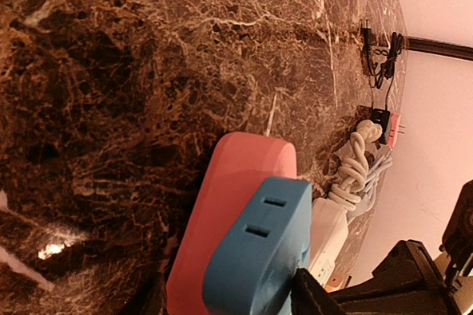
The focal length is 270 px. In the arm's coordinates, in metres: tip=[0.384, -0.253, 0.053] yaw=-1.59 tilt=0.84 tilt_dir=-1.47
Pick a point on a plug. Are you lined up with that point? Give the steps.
Plug: pixel (258, 250)
Spot straight below the gripper: (229, 283)
Error right in the picture ≈ -0.005 m, after correcting for the viewing angle (in raw pixels, the point is right of the landing spot)
Error up in the picture ≈ 0.030 m
Picture right, in the arm's axes = (cos(yaw), sin(yaw)) = (cos(-1.59), sin(-1.59)) = (-0.019, -1.000)
Picture up, in the arm's axes = (-sin(yaw), cos(yaw)) = (1.000, -0.019)
Move = error right · picture right + error up · picture up = -0.005 · (-0.019, -1.000) + 0.030 · (1.000, -0.019) = (0.030, 0.004) m
Target = tip + move = (0.384, -0.253) + (0.030, 0.004) = (0.414, -0.249) m
Length of the move = √(0.030² + 0.004²) = 0.030 m
Lined up (within 0.02 m)? 0.030 ≥ 0.02, so no
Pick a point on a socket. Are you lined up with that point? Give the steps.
Socket: pixel (234, 194)
Spot straight below the gripper: (229, 283)
Error right in the picture ≈ 0.017 m
Error up in the picture ≈ 0.027 m
Picture right, in the arm's axes = (cos(yaw), sin(yaw)) = (cos(-1.59), sin(-1.59)) = (-0.019, -1.000)
Picture up, in the arm's axes = (-sin(yaw), cos(yaw)) = (1.000, -0.019)
Move = error right · picture right + error up · picture up = 0.017 · (-0.019, -1.000) + 0.027 · (1.000, -0.019) = (0.027, -0.018) m
Target = tip + move = (0.384, -0.253) + (0.027, -0.018) = (0.411, -0.271) m
Length of the move = √(0.027² + (-0.018)²) = 0.032 m
Lined up (within 0.02 m)? 0.032 ≥ 0.02, so no
